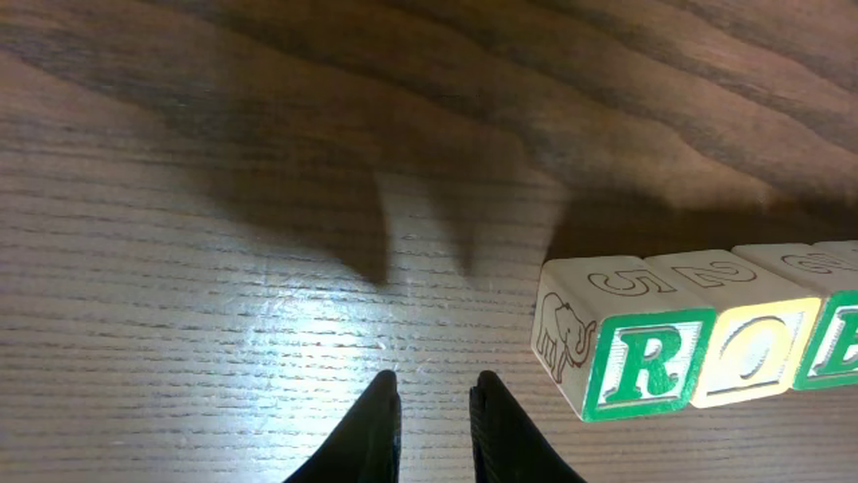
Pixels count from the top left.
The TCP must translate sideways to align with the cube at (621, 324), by 4.2 centimetres to the right.
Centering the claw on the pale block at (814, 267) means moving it 10.7 centimetres to the right and 1.3 centimetres up.
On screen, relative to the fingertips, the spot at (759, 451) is lower.
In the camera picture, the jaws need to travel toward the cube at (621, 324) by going up.
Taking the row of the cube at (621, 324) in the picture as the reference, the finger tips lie below it.
